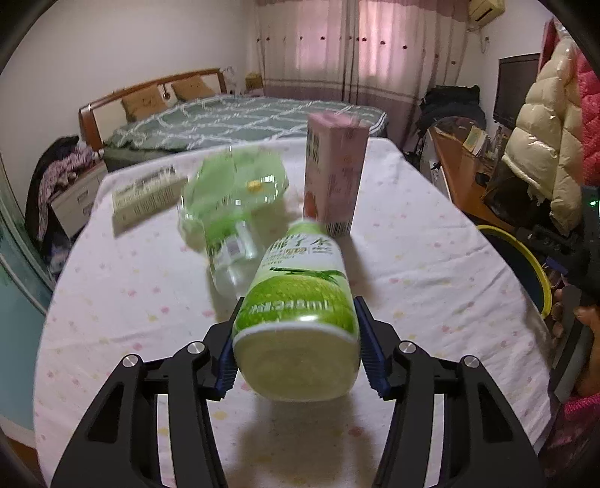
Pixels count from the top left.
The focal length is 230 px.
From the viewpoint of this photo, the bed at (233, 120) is 141.8 centimeters away.
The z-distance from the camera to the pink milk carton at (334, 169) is 18.9 centimeters.
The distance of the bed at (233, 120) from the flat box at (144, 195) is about 144.7 centimeters.
